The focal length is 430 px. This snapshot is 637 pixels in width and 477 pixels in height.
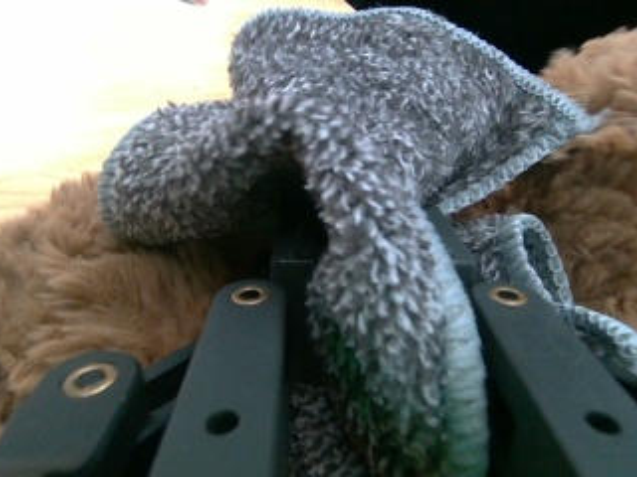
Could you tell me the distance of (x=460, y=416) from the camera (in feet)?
0.208

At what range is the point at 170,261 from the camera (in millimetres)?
108

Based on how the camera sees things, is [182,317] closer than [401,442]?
No

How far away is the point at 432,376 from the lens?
0.211 ft

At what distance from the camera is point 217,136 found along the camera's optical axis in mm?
86

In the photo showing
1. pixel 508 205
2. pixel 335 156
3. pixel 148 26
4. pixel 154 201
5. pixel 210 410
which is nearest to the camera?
pixel 210 410

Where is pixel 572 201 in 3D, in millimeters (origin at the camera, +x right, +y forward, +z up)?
(82, 137, 12)

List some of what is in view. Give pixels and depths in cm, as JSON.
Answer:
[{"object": "grey towel", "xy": [375, 247], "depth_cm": 7.0}, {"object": "brown fur", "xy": [34, 299], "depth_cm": 10.5}]

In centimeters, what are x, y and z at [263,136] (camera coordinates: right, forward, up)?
(-1.0, 8.1, 1.9)

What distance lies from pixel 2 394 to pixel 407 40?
12.5 centimetres

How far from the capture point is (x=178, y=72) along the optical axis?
30.9 centimetres

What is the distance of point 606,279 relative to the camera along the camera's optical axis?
0.134 metres

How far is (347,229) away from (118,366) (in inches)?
1.61

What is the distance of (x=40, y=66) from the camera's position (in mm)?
255

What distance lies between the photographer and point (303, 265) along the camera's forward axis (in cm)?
8.3

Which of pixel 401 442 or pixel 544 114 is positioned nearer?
pixel 401 442

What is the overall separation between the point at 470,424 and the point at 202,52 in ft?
1.130

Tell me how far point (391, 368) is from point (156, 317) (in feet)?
0.210
